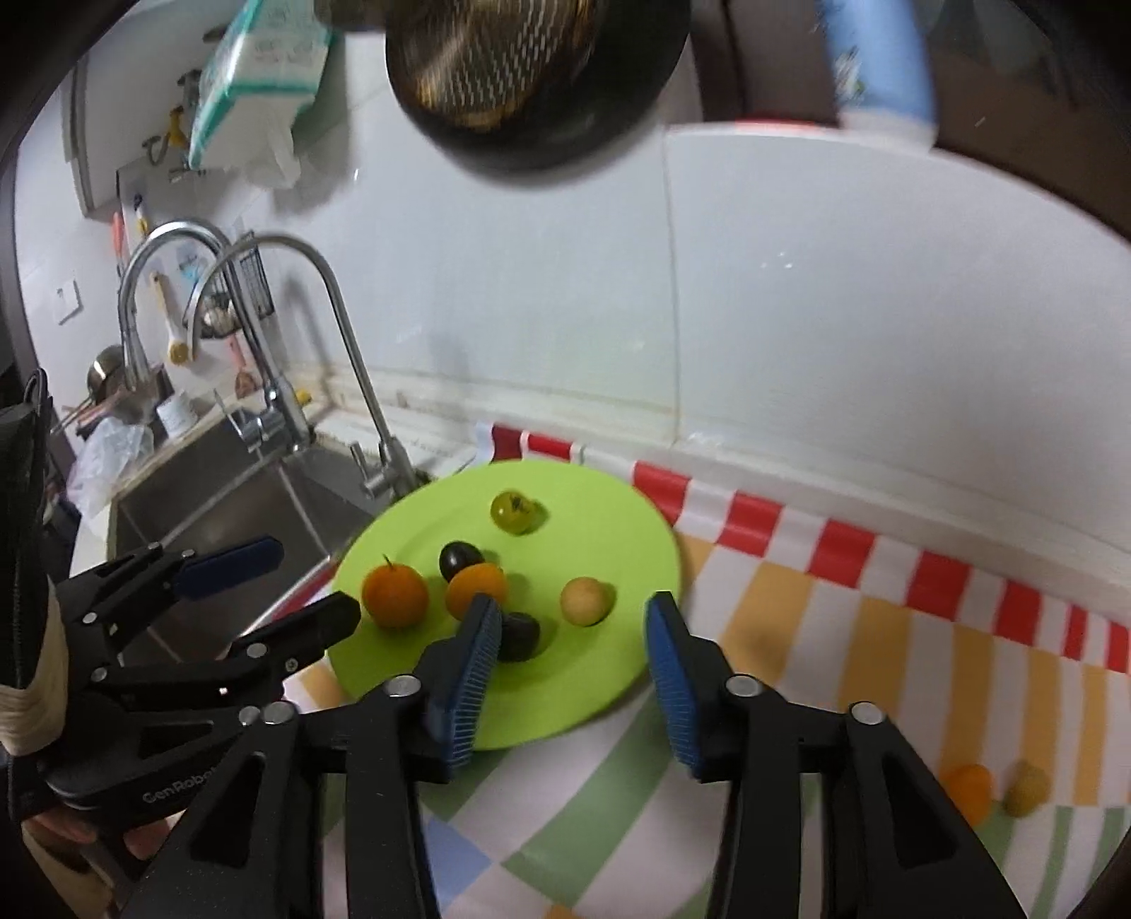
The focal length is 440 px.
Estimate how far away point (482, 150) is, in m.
0.21
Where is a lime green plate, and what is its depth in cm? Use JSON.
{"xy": [601, 524], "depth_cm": 28.5}
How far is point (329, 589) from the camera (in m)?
0.28
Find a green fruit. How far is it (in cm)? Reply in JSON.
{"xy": [514, 511], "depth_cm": 28.4}
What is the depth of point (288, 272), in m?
0.47
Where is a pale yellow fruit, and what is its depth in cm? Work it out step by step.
Position in the image: (587, 601)
Opposite edges: (561, 594), (611, 610)
Span in the image = √((611 - 561)² + (610 - 594)²) = 52 px
Physical span ≈ 2.8 cm
Distance from the camera = focal length · physical span / span in the image = 440 · 2.8 / 52 = 23.7 cm
